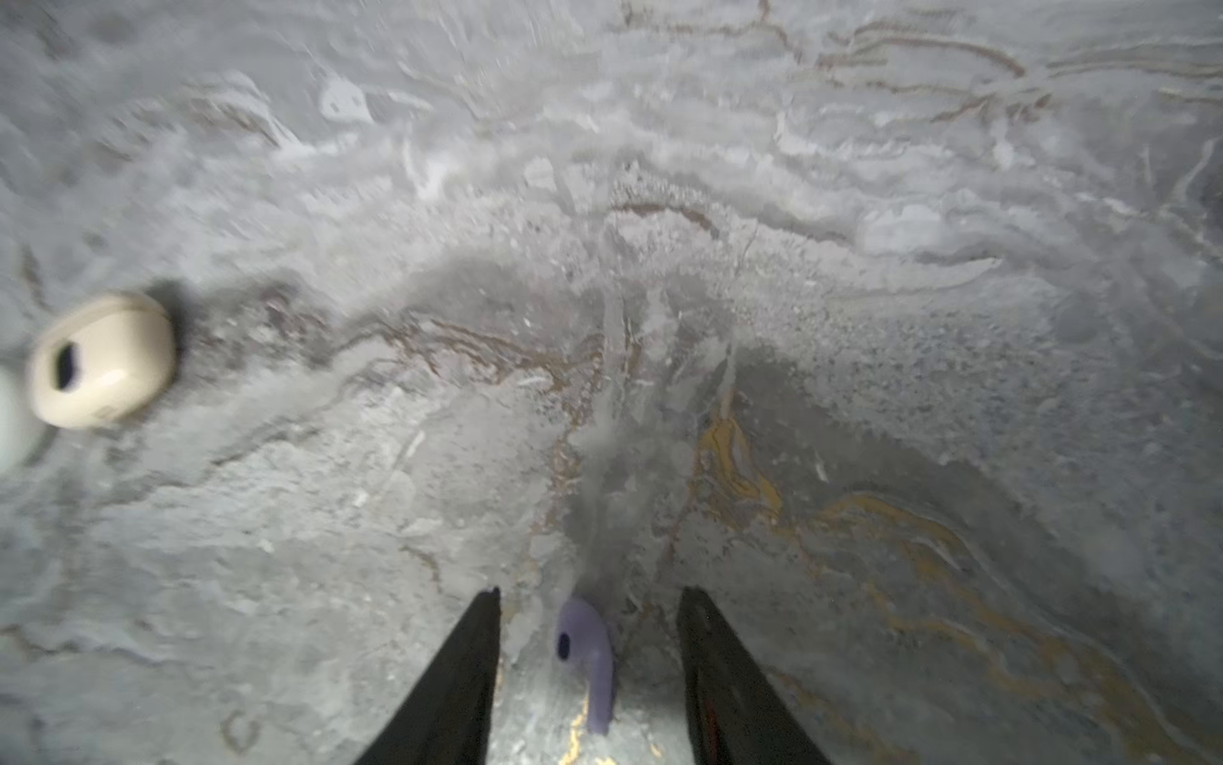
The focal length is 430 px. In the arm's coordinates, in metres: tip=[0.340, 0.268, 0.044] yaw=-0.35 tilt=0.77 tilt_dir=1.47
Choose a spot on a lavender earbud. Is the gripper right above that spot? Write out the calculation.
Lavender earbud: pixel (583, 646)
Going straight down, the gripper lands at: (611, 585)
Gap right in the picture ≈ -0.008 m
Gap up in the picture ≈ -0.014 m
Picture right, in the arm's axes = (cos(yaw), sin(yaw)) = (cos(-0.35), sin(-0.35)) = (0.939, -0.343)
Picture up, in the arm's axes = (-sin(yaw), cos(yaw)) = (0.343, 0.939)
Move = gap right * picture right + gap up * picture up = -0.008 * (0.939, -0.343) + (-0.014) * (0.343, 0.939) = (-0.012, -0.010) m
Goal = tip + move = (0.340, 0.268) + (-0.012, -0.010) = (0.328, 0.258) m
Distance to move = sqrt((-0.012)^2 + (-0.010)^2) = 0.016 m
Lined up (within 0.02 m)? 0.016 < 0.02, so yes
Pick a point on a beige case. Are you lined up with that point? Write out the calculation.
Beige case: pixel (99, 368)
Going straight down, the gripper lands at: (611, 585)
Gap right in the picture ≈ -0.191 m
Gap up in the picture ≈ 0.069 m
Picture right, in the arm's axes = (cos(yaw), sin(yaw)) = (cos(-0.35), sin(-0.35)) = (0.939, -0.343)
Picture up, in the arm's axes = (-sin(yaw), cos(yaw)) = (0.343, 0.939)
Move = gap right * picture right + gap up * picture up = -0.191 * (0.939, -0.343) + 0.069 * (0.343, 0.939) = (-0.156, 0.130) m
Goal = tip + move = (0.340, 0.268) + (-0.156, 0.130) = (0.184, 0.398) m
Distance to move = sqrt((-0.156)^2 + 0.130^2) = 0.203 m
Lined up (within 0.02 m)? 0.203 >= 0.02, so no
